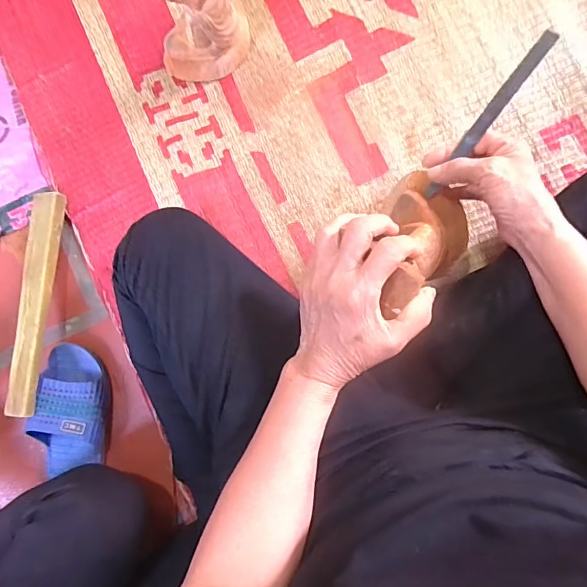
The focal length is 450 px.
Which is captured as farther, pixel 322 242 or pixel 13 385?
pixel 13 385

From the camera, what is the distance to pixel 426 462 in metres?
0.353

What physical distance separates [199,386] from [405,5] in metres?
0.498

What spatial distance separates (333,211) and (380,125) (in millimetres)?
114

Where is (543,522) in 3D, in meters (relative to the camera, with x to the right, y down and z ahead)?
(0.147, 0.135, 0.272)

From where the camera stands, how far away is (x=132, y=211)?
575 mm

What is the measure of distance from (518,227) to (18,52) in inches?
25.08

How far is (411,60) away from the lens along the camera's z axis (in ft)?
1.807

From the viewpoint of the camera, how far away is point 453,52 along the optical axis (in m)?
0.546

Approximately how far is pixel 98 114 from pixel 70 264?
7.83 inches

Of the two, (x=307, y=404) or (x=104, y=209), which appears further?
(x=104, y=209)

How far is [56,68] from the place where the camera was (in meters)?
0.579

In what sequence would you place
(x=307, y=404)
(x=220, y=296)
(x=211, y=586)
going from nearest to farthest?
(x=211, y=586), (x=307, y=404), (x=220, y=296)

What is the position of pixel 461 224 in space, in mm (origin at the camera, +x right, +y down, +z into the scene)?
(170, -70, 474)

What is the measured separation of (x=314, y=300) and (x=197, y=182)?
11.14 inches

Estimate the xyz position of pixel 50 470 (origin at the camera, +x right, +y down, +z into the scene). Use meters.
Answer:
(-0.316, 0.230, 0.561)

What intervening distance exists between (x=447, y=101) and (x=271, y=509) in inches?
19.00

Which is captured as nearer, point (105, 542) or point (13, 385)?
point (105, 542)

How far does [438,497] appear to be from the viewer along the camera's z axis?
31.5 cm

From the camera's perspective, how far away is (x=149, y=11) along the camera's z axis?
1.882ft

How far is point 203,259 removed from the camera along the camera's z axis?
1.459 ft

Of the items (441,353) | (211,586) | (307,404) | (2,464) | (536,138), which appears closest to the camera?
(211,586)

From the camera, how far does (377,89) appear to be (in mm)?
552
